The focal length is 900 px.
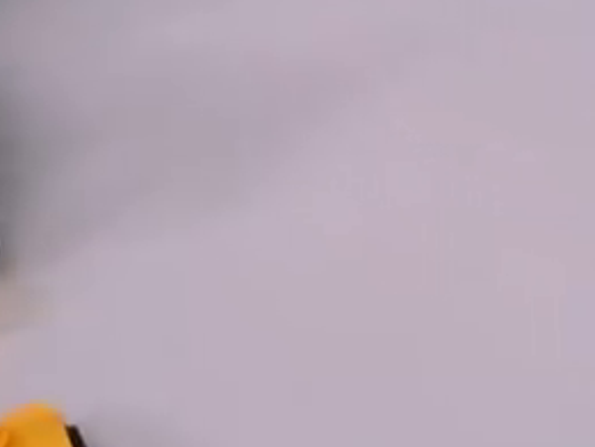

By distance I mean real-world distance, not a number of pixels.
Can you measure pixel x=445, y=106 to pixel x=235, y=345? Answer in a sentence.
A string stretched from pixel x=445, y=106 to pixel x=235, y=345 would measure 5.1 in.
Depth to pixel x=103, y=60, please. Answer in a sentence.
The camera sees pixel x=103, y=60 at a depth of 14.2 in.
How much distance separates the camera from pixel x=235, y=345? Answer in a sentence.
The range from the camera to pixel x=235, y=345 is 11.4 in.
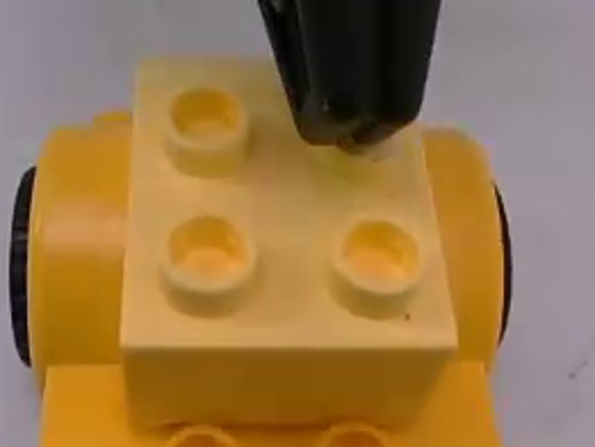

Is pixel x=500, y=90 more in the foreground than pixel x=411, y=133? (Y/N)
N
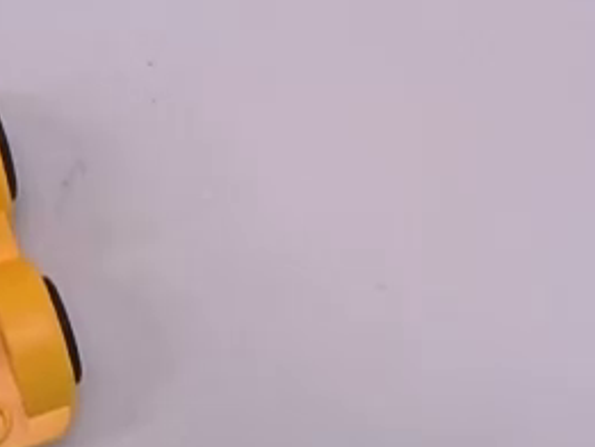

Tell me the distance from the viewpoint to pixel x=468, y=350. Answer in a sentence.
The distance between the lens and pixel x=468, y=350 is 10.0 in.
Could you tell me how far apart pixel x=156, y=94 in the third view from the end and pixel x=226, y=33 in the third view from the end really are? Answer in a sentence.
A string stretched from pixel x=156, y=94 in the third view from the end to pixel x=226, y=33 in the third view from the end would measure 1.7 in.
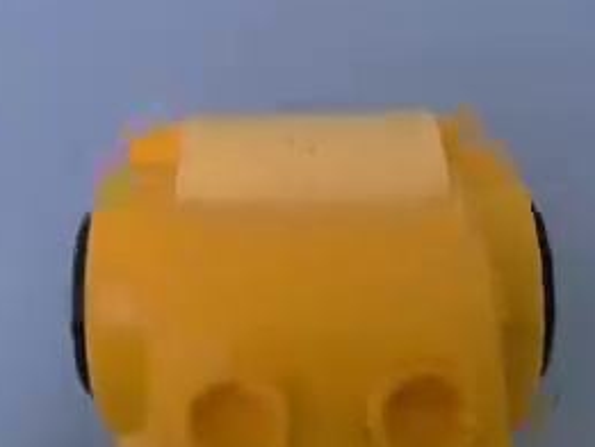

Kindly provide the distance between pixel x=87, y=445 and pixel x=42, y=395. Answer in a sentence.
The segment joining pixel x=87, y=445 and pixel x=42, y=395 has a length of 0.4 in.
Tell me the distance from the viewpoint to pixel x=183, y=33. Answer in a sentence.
Pixel x=183, y=33 appears at a camera distance of 6.1 in.
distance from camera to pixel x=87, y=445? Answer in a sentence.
As far as I can tell, pixel x=87, y=445 is 5.5 in from the camera.
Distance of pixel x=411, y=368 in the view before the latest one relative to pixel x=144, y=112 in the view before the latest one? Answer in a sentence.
The Euclidean distance from pixel x=144, y=112 in the view before the latest one to pixel x=411, y=368 in the view before the latest one measures 4.0 in.
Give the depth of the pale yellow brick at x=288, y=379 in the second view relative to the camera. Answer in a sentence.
Along the camera's viewing axis, the pale yellow brick at x=288, y=379 in the second view is 3.6 in out.
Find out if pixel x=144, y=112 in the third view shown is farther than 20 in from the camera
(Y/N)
N
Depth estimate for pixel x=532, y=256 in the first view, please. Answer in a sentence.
Measured from the camera, pixel x=532, y=256 in the first view is 12.2 in away.
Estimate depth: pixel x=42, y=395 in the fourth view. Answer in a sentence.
Looking through the camera, pixel x=42, y=395 in the fourth view is about 5.6 in away.
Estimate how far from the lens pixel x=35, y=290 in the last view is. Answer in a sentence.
Pixel x=35, y=290 in the last view lies at roughly 5.7 in from the camera.
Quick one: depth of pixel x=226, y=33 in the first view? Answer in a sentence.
The depth of pixel x=226, y=33 in the first view is 14.6 in.
